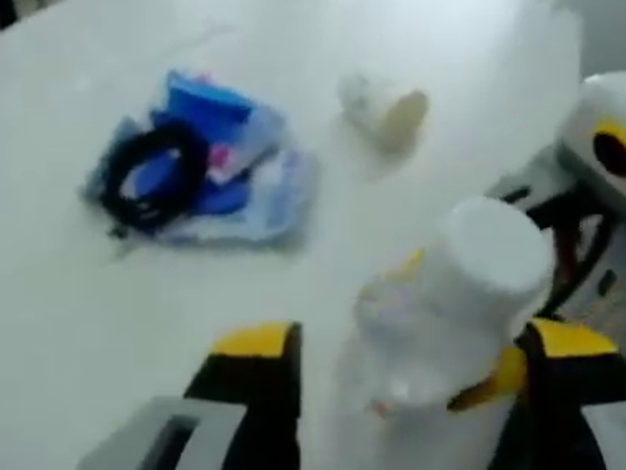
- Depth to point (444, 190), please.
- 33.2 centimetres
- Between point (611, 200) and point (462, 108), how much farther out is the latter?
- 30.6 centimetres
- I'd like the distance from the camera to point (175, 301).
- 25.0 centimetres
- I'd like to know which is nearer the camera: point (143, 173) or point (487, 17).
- point (143, 173)
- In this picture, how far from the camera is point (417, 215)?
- 31.3 centimetres
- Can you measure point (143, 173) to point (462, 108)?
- 40.0 centimetres
